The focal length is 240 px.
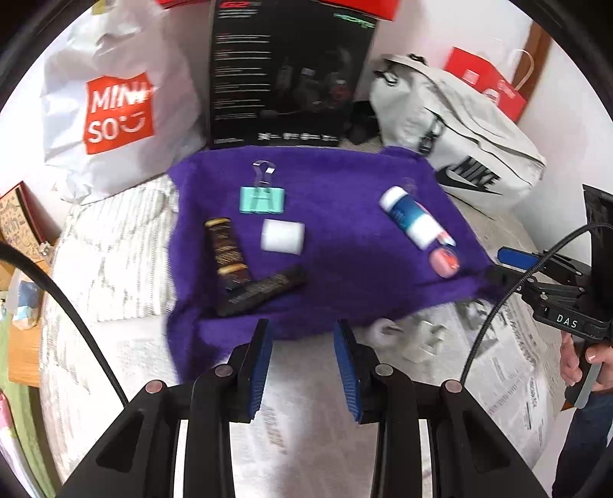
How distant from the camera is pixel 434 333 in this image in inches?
6.80

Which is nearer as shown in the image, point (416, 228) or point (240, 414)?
point (240, 414)

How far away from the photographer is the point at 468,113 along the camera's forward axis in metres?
0.250

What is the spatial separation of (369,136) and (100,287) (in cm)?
47.0

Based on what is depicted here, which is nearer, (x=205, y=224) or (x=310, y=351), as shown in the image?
(x=310, y=351)

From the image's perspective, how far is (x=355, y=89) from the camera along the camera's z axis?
10.40 inches

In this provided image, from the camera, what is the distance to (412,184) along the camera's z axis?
0.931 ft

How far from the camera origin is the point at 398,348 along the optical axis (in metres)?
0.190

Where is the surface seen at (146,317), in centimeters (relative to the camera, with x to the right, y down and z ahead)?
(-13.3, 4.4, 16.4)

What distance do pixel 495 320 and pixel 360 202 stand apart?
0.780 ft

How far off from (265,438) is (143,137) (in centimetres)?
30.1

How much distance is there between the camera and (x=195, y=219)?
0.645 feet

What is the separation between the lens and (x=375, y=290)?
0.698ft

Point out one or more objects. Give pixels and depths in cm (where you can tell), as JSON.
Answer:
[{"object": "brown tube", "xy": [226, 249], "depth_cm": 19.8}, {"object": "black tube", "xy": [264, 291], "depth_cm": 18.0}, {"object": "teal binder clip", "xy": [263, 199], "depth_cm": 23.3}, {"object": "white roll", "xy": [284, 236], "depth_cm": 19.7}, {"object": "white MINISO bag", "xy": [115, 111]}, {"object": "purple towel", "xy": [345, 276], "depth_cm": 21.5}]

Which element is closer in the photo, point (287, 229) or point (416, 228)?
point (287, 229)

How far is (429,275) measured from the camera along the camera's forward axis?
9.20 inches

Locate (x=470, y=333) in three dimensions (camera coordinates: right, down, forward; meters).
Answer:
(0.189, 0.076, 0.208)

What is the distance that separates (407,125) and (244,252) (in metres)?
0.299
